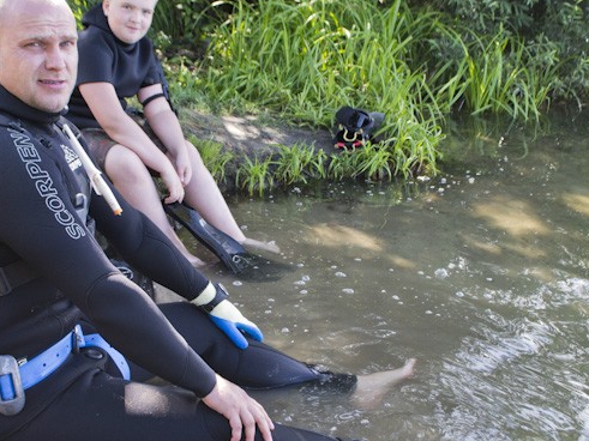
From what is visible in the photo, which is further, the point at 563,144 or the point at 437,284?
the point at 563,144

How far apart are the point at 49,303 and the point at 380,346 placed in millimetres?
1772

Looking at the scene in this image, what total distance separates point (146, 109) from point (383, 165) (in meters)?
1.96

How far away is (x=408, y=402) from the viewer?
339cm

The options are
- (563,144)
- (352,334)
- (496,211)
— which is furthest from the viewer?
(563,144)

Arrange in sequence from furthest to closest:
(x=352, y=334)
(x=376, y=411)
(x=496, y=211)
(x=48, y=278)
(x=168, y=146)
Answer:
(x=496, y=211) → (x=168, y=146) → (x=352, y=334) → (x=376, y=411) → (x=48, y=278)

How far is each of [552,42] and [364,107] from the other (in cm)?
229

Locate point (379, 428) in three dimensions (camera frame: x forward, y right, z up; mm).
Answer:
(3215, 314, -769)

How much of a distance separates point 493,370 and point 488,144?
3.60 m

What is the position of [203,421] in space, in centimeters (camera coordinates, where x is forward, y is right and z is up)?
(255, -27, -59)

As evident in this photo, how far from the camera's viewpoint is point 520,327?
4080mm

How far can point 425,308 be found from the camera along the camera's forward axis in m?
4.21

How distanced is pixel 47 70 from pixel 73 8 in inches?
185

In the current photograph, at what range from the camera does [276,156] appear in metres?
5.85

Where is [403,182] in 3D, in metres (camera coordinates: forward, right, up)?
(6.04, 0.76, 0.27)

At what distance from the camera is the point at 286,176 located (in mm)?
5774

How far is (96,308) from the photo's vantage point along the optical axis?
2243 mm

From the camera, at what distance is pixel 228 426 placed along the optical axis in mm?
2557

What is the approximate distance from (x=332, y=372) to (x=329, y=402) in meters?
0.16

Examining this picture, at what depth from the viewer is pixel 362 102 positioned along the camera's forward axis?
6.60m

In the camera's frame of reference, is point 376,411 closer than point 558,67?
Yes

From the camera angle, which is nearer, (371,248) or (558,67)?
(371,248)

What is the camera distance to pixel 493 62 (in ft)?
25.0
